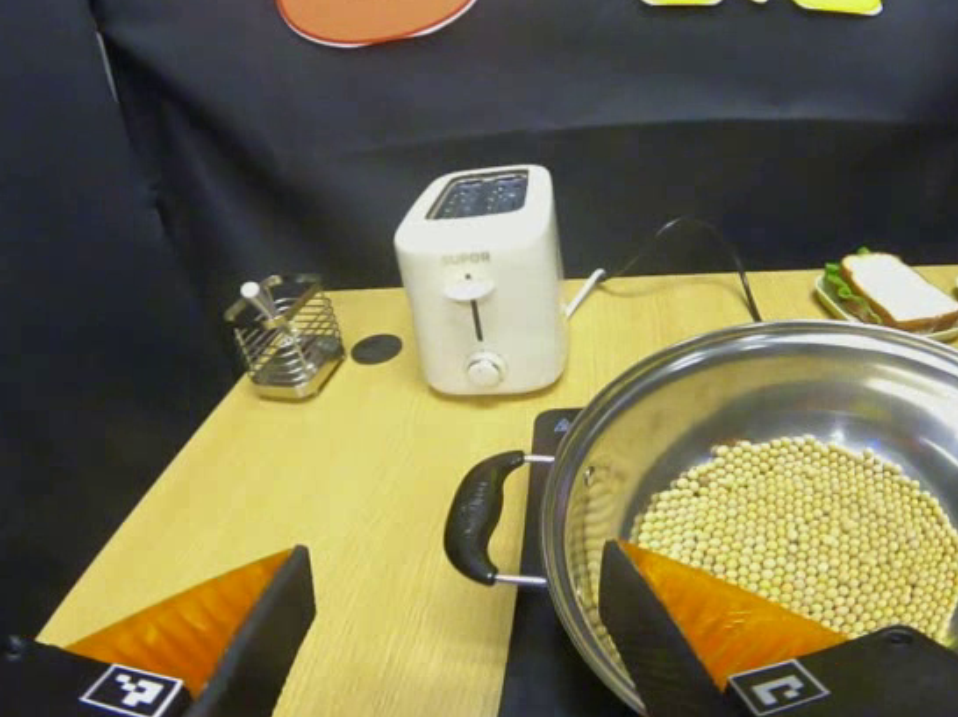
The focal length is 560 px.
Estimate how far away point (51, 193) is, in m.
0.52
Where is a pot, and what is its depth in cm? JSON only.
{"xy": [871, 388], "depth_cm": 29.4}
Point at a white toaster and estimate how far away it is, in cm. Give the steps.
Pixel: (474, 239)
Edge pixels: (406, 290), (560, 274)
Size in pixels = √((560 - 406)² + (290 - 274)²) = 155 px
Real size ≈ 11.6 cm
Depth = focal length × real size / size in pixels = 560 × 11.6 / 155 = 41.9 cm
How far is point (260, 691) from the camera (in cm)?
8.7
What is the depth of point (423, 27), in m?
0.58
